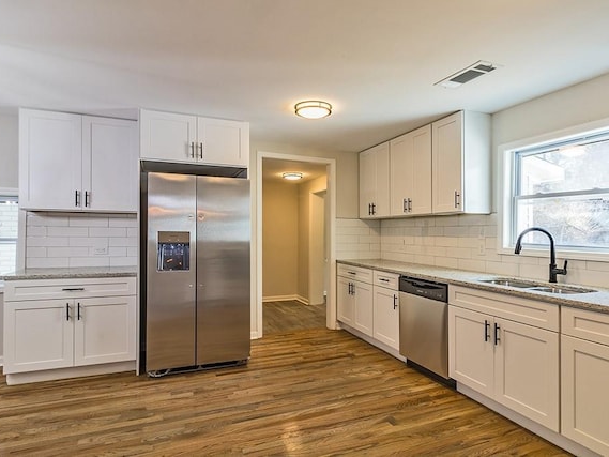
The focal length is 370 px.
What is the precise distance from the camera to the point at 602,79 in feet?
8.15

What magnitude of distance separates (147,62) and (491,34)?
2092 millimetres

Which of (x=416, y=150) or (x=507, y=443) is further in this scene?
(x=416, y=150)

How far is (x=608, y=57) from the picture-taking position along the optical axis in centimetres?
224

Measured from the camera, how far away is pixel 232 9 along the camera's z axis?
1.82m

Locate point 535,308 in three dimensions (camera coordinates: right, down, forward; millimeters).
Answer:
(1393, 484, 2196)

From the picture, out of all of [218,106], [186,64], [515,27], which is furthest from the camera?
[218,106]

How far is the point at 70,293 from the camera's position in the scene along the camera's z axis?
10.4ft

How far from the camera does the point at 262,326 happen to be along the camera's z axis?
15.6ft

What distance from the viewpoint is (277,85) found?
9.01 feet

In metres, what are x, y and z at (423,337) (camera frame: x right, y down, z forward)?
(1.03, 0.95, 3.18)

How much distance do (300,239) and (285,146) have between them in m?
2.75

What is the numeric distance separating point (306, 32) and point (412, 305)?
7.83 ft

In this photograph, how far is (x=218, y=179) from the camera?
11.2 feet

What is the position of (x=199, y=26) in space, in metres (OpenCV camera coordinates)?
(-0.56, -1.08, 1.98)

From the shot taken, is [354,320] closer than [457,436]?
No

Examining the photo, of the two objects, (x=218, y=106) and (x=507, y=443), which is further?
(x=218, y=106)

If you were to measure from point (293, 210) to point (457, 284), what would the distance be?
4.52 m

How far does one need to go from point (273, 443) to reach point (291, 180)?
4833 millimetres

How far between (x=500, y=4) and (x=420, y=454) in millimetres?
2405

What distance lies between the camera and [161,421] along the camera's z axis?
2.47 m

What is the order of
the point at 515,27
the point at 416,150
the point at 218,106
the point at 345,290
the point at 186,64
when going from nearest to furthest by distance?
1. the point at 515,27
2. the point at 186,64
3. the point at 218,106
4. the point at 416,150
5. the point at 345,290

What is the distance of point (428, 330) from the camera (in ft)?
10.2
